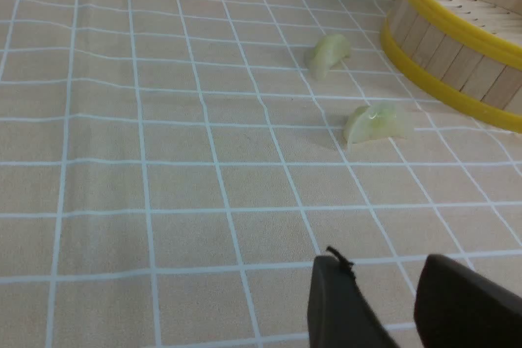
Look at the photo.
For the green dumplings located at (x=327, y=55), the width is 3 centimeters.
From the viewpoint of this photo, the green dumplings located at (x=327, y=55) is 42 centimeters away.
